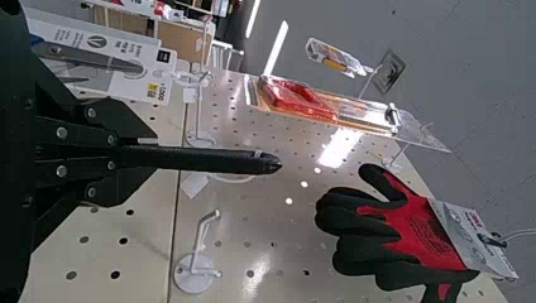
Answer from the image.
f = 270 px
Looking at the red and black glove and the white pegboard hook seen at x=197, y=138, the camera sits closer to the red and black glove.
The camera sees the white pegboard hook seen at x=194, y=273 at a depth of 22.9 cm.
